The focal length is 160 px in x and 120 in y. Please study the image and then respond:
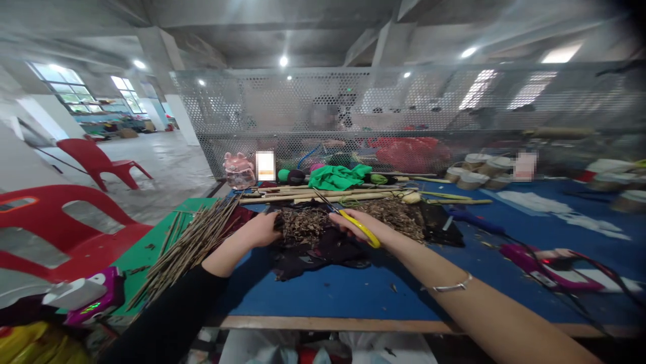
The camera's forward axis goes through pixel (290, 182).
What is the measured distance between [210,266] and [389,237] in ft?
0.935

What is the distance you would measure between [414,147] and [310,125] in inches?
29.28

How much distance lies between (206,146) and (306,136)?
73.6cm

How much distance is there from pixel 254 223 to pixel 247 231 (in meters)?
0.035

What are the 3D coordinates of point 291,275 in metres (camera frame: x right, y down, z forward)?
(0.001, 0.245, 0.312)

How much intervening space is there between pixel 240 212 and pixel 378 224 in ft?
1.246

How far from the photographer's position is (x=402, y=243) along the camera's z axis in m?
0.253

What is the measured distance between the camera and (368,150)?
40.72 inches

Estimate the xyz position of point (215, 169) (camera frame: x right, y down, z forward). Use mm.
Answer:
(-348, -75, 730)

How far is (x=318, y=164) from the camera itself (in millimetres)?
633

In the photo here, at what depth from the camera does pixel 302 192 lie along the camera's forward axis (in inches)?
21.77

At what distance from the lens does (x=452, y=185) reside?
655mm

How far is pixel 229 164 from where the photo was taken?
590mm

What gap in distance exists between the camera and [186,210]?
0.531m

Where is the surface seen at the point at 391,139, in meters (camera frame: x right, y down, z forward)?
(0.511, -0.288, 0.804)

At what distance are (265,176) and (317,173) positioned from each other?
222mm

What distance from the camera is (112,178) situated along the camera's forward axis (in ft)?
9.181

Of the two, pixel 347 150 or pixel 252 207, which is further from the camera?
pixel 347 150

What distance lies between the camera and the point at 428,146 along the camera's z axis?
745 mm

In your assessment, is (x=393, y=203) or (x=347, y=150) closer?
(x=393, y=203)
